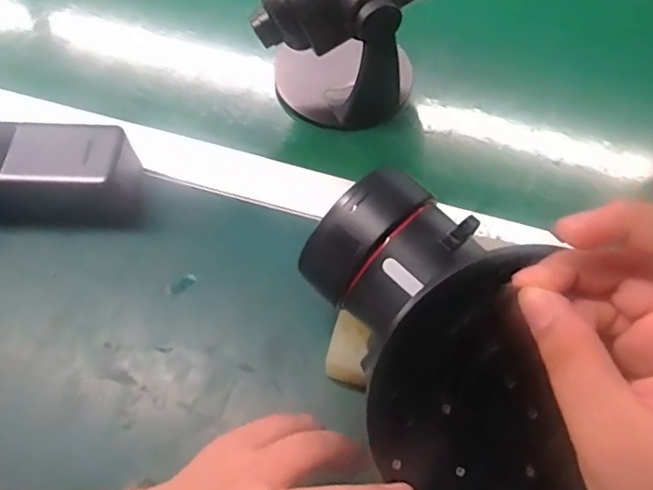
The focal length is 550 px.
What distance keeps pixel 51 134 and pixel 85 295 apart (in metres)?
0.114

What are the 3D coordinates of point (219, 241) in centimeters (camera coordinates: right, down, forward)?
(-7.5, -0.4, 40.9)

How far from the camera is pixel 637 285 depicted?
7.18 inches

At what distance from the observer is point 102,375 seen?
374mm

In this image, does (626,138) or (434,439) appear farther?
(626,138)

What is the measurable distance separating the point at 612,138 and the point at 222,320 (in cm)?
103.0

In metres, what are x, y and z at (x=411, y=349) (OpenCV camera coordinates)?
(0.032, 0.038, 0.205)

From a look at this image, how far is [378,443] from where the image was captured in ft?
0.701

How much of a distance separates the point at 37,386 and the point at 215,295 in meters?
0.123

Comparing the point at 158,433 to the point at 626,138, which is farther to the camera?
the point at 626,138

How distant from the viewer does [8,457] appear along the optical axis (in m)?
0.370

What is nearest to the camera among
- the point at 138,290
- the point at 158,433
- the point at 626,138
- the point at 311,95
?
the point at 158,433

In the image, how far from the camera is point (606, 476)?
0.540ft

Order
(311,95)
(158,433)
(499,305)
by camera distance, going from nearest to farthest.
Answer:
(499,305) < (158,433) < (311,95)

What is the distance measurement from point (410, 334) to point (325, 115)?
1.029ft

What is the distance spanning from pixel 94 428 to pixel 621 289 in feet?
1.062

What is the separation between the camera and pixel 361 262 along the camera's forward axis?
0.284m

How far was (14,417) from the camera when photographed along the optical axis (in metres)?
0.371

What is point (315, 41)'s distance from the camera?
16.24 inches

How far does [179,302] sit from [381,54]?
9.20 inches

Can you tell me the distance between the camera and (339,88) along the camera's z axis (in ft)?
1.546

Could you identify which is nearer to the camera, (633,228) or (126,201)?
(633,228)

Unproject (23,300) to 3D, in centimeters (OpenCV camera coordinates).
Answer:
(-20.7, 3.7, 40.1)
